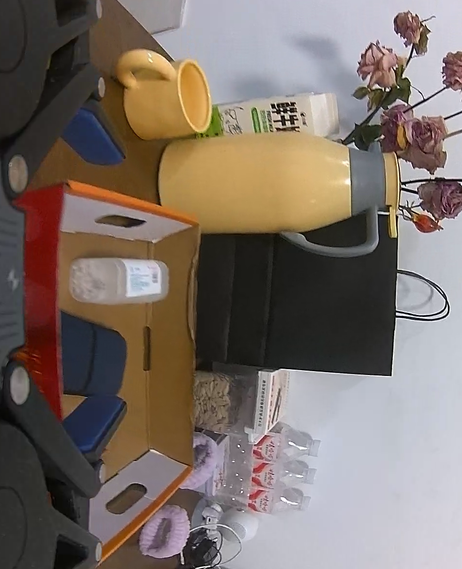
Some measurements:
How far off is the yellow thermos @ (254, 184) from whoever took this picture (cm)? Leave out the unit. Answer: 43.4
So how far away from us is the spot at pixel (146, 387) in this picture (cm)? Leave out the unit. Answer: 46.0
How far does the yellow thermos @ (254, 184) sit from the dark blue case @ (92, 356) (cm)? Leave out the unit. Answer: 27.5
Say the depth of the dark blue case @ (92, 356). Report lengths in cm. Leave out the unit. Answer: 31.3
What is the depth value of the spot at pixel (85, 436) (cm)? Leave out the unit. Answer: 10.4
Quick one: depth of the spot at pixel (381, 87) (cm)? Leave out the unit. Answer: 46.2
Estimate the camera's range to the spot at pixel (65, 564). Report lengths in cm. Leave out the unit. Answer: 6.7
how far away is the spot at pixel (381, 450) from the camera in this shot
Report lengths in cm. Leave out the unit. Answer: 59.4
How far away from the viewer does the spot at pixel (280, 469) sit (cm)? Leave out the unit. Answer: 62.2
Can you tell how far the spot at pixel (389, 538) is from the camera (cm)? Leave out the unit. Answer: 56.6
